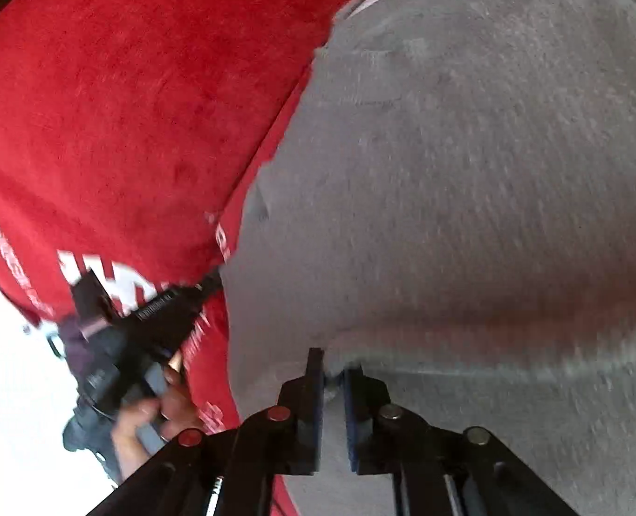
From this vantage point, how far off is the point at [406, 195]? Measure in cm. Answer: 11.4 cm
At what distance from the camera does the point at [256, 226] appear? Measure in cm. Answer: 22.1 cm
What is the distance between the camera and the point at [330, 129]? Measure in cm. Answer: 15.2 cm
Camera distance of the point at [447, 455]? Measure in cm. Answer: 5.6 cm
Does the point at [450, 185] or the point at [365, 438] sit farther from the camera? Answer: the point at [450, 185]
So how far away from us is the point at [284, 156] in this picture? Measure in cm. Answer: 19.2 cm
Can you estimate how far the point at [450, 185] is from the point at [284, 156]? Measure in cm. Answer: 12.6 cm
how far is the point at [406, 195] from the point at [447, 455] in real life
Measure in cm. Answer: 9.7 cm
